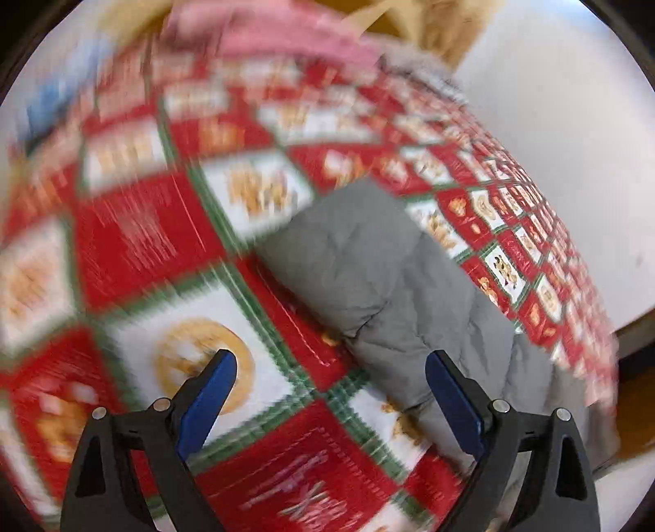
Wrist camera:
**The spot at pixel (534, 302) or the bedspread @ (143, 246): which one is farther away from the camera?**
The spot at pixel (534, 302)

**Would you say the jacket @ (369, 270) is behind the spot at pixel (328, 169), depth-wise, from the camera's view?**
Nope

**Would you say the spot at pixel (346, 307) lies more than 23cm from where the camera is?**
Nope

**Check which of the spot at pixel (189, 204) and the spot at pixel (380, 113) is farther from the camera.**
The spot at pixel (380, 113)

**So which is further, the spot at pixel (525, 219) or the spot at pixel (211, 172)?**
The spot at pixel (525, 219)

